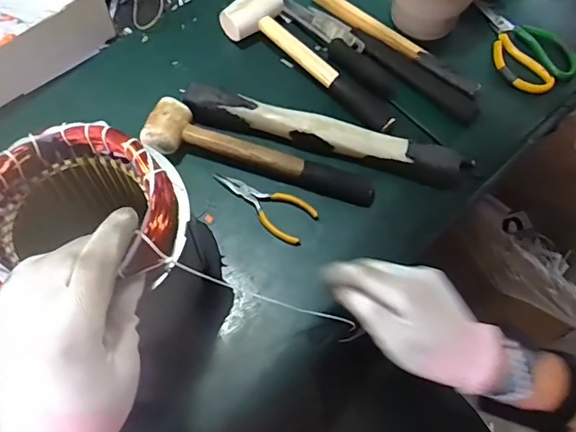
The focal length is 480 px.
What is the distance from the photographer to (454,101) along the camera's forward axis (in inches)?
23.21

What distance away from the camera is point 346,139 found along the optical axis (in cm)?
55.0

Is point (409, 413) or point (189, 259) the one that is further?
point (409, 413)

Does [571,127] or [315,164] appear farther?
[571,127]

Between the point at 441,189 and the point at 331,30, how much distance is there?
0.264 metres

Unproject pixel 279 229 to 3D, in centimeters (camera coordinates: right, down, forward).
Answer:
(-0.9, 1.4, 52.4)

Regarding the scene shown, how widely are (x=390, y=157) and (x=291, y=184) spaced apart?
0.377ft

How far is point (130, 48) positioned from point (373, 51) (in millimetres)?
320

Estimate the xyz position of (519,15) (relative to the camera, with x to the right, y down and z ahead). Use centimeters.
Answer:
(35.4, -30.7, 74.2)

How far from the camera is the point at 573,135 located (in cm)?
103.6

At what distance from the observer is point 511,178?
4.042ft

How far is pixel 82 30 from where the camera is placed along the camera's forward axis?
60.3cm

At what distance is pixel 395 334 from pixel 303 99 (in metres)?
0.328

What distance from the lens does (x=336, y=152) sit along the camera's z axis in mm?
563

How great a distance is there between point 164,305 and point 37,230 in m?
0.126

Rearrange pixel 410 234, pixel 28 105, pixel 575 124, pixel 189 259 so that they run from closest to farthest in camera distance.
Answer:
pixel 189 259 < pixel 410 234 < pixel 28 105 < pixel 575 124

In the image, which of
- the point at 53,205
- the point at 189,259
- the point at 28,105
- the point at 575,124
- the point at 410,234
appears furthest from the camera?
the point at 575,124

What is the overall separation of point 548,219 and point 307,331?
38.48 inches

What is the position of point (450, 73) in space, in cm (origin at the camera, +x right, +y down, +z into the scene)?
(20.3, -17.8, 60.6)

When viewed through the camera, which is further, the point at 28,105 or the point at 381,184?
the point at 28,105

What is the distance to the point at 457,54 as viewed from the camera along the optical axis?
72.5 cm

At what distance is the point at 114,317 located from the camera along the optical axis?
305 mm

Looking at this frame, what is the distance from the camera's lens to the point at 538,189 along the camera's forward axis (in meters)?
1.182
